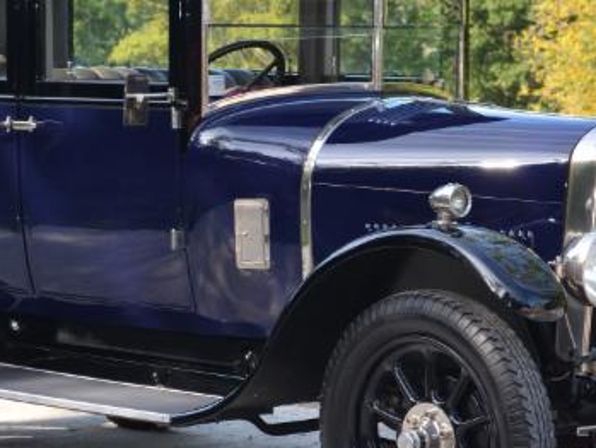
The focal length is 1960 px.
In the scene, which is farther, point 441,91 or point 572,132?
point 441,91

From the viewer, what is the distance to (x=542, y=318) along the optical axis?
5.45 m

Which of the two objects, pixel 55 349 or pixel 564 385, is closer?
pixel 564 385

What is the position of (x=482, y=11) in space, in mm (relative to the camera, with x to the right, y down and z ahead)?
(4421, -5097, 47093)

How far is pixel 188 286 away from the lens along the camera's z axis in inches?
265

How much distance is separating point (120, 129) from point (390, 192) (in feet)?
3.58

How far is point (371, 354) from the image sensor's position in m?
5.82

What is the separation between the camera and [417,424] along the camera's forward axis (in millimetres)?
5738

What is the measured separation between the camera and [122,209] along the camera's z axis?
22.3ft

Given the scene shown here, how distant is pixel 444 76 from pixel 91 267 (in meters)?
1.51

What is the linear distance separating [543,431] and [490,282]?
437mm

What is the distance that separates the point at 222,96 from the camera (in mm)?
6704

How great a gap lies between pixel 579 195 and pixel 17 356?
244 centimetres

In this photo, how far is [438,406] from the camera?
571 centimetres

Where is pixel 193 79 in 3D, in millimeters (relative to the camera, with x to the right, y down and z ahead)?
(-352, -488, 6632)

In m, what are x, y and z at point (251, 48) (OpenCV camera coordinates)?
(-0.16, -0.61, 6.86)

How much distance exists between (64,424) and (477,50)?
38388 millimetres

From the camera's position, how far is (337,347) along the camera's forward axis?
5.94 metres

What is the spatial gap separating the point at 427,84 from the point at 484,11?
39956 millimetres

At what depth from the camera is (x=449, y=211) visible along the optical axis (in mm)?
5785
